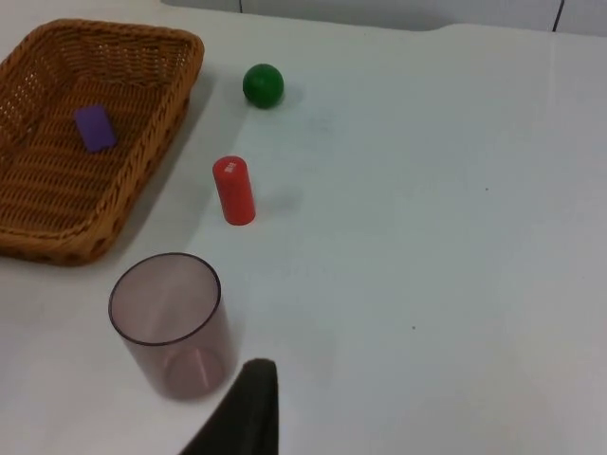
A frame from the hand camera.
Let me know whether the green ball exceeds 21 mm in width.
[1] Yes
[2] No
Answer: [1]
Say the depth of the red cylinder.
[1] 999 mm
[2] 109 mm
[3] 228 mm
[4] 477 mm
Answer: [4]
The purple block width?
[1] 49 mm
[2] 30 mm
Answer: [2]
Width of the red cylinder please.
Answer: 27 mm.
